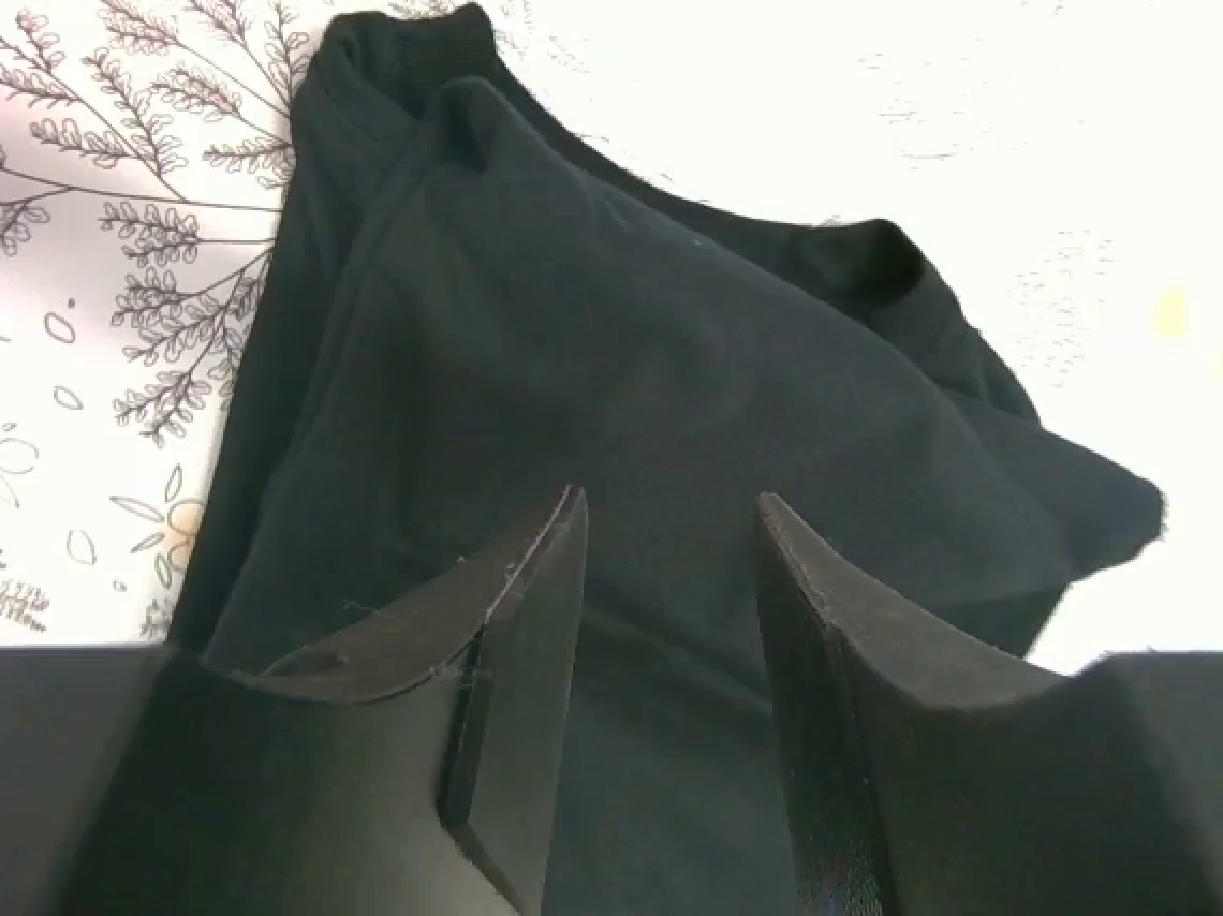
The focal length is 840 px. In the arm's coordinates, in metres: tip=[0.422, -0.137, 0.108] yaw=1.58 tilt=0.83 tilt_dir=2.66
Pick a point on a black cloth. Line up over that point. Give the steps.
Black cloth: at (498, 320)
Spot straight below the gripper: (536, 436)
Gap right in the picture ≈ -0.009 m
Gap up in the picture ≈ 0.029 m
Picture right, in the arm's axes = (cos(yaw), sin(yaw)) = (cos(1.58), sin(1.58)) = (-0.009, 1.000)
Picture up, in the arm's axes = (-sin(yaw), cos(yaw)) = (-1.000, -0.009)
Move = gap right * picture right + gap up * picture up = -0.009 * (-0.009, 1.000) + 0.029 * (-1.000, -0.009) = (-0.029, -0.009) m
Goal = tip + move = (0.422, -0.137) + (-0.029, -0.009) = (0.393, -0.146) m
Length of the move = sqrt((-0.029)^2 + (-0.009)^2) = 0.030 m
Lined up before moving (within 0.02 m)? 0.030 >= 0.02, so no
